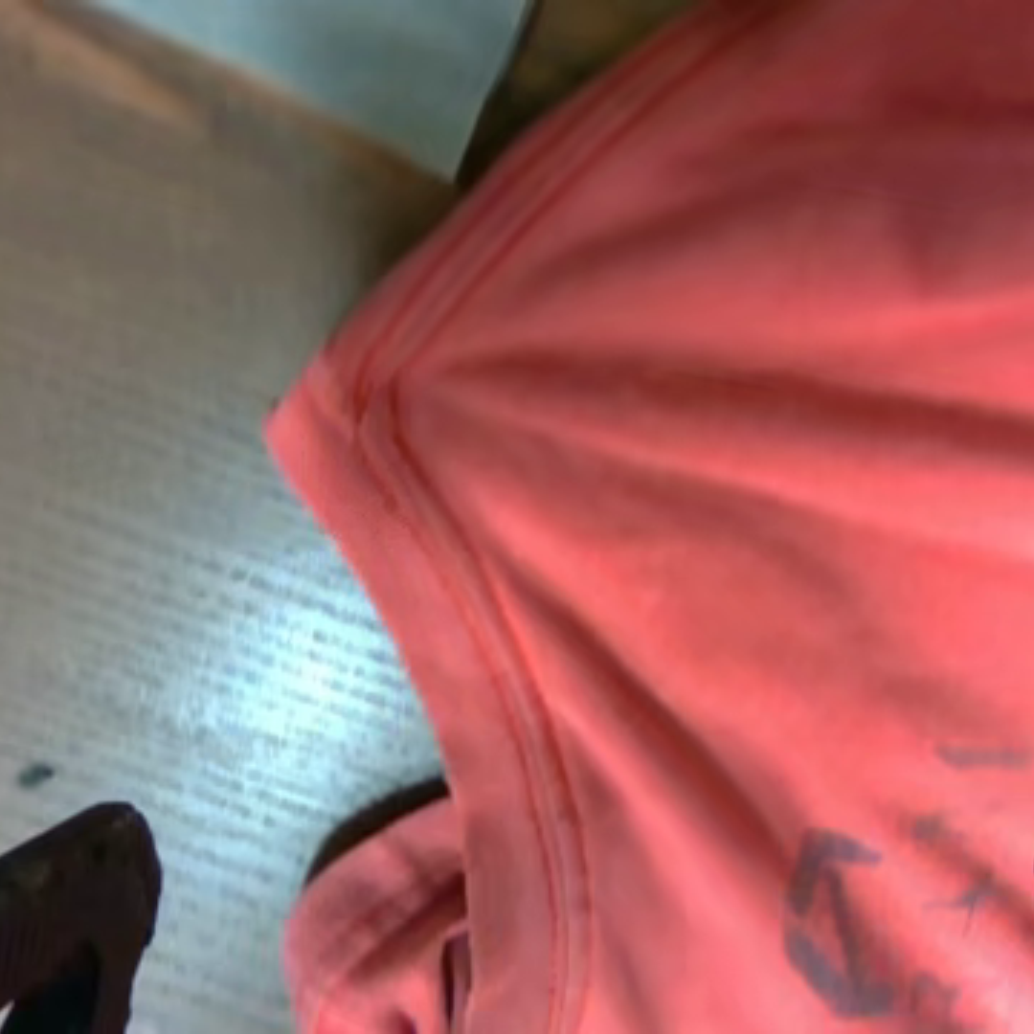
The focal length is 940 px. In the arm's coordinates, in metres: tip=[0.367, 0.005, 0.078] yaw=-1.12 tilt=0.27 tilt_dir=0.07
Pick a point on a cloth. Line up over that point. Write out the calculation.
Cloth: pixel (897, 446)
Where the gripper would land: (550, 599)
Offset right in the image ≈ 0.067 m
Offset up in the image ≈ 0.030 m
Image right, in the arm's axes = (cos(yaw), sin(yaw)) = (cos(-1.12), sin(-1.12)) = (0.436, -0.900)
Image up, in the arm's axes = (-sin(yaw), cos(yaw)) = (0.900, 0.436)
Move = offset right × image right + offset up × image up = 0.067 × (0.436, -0.900) + 0.030 × (0.900, 0.436) = (0.056, -0.047) m
New position = tip + move = (0.367, 0.005) + (0.056, -0.047) = (0.423, -0.042) m
Length of the move = √(0.056² + (-0.047)²) = 0.073 m
Lined up before moving (within 0.02 m)? 0.073 ≥ 0.02, so no
